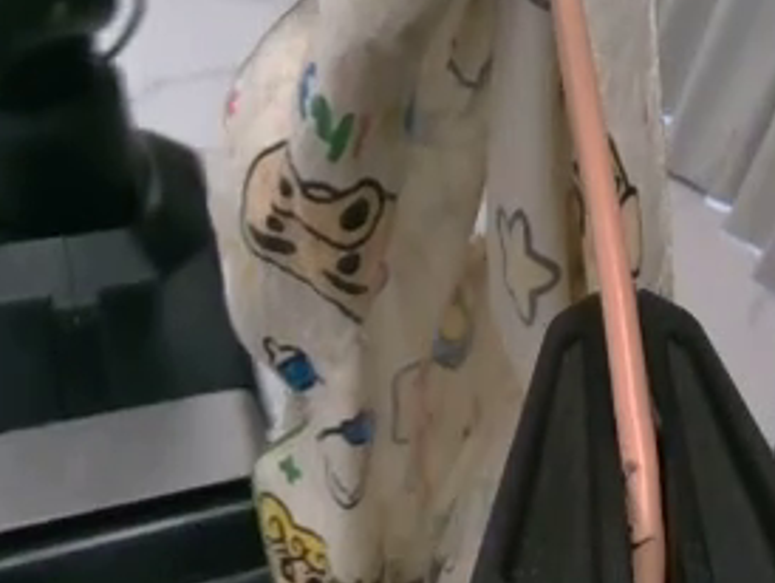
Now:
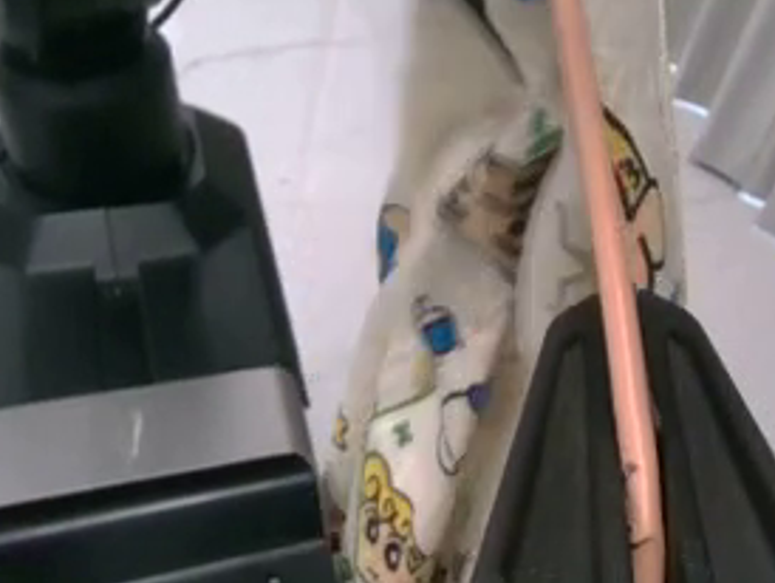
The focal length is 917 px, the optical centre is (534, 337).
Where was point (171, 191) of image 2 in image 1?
[127, 217]
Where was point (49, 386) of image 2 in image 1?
[8, 417]
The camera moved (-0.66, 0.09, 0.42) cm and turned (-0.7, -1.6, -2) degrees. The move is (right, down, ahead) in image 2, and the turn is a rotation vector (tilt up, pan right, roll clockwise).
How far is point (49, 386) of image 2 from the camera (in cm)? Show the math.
Same point in image 1: (8, 417)
Lens distortion: small
Corrected for the turn = (8, 417) rotated by (0.7, 1.6, 2) degrees = (40, 387)
Parallax in x = 40 - 49 = -9 px, too small to triangulate
Depth by eye ~ 41.0 cm
